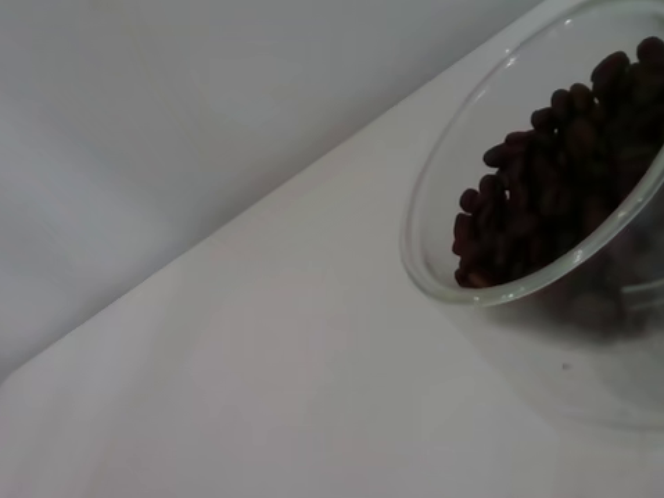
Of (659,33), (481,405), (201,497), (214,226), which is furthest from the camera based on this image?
(214,226)

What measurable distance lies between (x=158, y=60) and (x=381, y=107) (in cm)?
13.1

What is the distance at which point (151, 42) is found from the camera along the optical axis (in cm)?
47.0

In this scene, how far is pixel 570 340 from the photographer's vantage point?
0.203 m

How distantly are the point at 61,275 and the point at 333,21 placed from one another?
348 mm

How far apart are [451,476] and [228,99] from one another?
292mm

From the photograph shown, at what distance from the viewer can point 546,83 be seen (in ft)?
0.749

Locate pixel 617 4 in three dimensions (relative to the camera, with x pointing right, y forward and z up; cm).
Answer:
(6.9, 20.7, 5.9)

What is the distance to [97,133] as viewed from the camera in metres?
0.537

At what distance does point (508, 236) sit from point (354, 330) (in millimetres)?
164

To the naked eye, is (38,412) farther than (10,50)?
Yes

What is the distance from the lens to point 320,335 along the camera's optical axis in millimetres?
391

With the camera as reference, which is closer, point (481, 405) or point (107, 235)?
point (481, 405)

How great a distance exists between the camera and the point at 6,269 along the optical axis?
679 millimetres

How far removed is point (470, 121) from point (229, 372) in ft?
0.828

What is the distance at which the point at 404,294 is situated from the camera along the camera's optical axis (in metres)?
0.354

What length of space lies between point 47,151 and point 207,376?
0.203 m

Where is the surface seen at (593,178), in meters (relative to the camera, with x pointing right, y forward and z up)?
(0.065, 0.211, 0.018)

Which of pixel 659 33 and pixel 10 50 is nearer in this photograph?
pixel 659 33

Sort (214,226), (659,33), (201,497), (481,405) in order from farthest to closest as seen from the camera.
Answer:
(214,226) → (201,497) → (481,405) → (659,33)

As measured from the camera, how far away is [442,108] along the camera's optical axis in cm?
41.4

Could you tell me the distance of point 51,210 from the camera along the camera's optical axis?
0.607 m

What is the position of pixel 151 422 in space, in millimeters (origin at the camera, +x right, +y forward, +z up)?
(-107, 496, -103)
